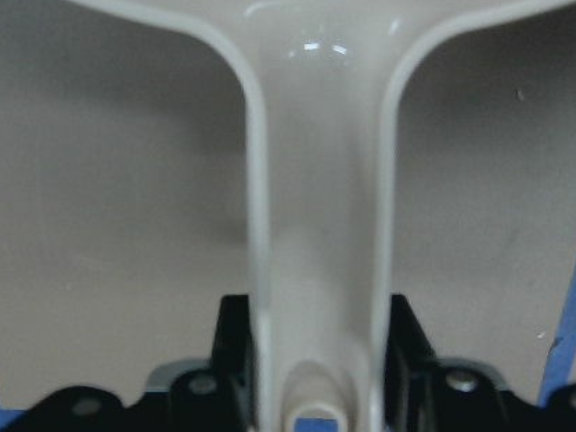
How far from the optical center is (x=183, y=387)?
0.10 meters

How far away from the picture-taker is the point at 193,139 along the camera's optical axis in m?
0.22

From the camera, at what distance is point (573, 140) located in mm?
216

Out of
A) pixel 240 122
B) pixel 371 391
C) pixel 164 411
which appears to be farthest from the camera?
pixel 240 122

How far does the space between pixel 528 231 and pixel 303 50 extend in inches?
4.65

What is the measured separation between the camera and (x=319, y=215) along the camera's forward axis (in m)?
0.16

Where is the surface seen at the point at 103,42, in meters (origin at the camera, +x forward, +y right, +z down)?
(0.201, -0.059, -0.056)

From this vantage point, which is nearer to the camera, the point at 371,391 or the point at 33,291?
the point at 371,391

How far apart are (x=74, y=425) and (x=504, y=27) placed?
16.9 cm

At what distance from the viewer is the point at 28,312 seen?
0.25 m

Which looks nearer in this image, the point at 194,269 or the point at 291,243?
the point at 291,243

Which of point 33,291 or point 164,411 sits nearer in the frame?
point 164,411

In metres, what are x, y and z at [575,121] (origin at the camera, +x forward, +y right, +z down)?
(0.213, 0.094, -0.031)

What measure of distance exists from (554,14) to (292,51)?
92mm

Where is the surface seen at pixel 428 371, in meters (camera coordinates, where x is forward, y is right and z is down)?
(0.114, 0.025, 0.027)

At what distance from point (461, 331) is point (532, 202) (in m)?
0.06

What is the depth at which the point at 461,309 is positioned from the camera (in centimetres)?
24.6

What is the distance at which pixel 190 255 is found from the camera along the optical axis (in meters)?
0.24

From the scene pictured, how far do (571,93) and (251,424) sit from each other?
147 millimetres

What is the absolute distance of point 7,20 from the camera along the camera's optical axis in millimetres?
198

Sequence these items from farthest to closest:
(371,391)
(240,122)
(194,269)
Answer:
(194,269) > (240,122) > (371,391)

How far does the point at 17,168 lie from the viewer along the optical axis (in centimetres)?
22.1

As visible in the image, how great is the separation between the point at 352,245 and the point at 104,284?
117mm
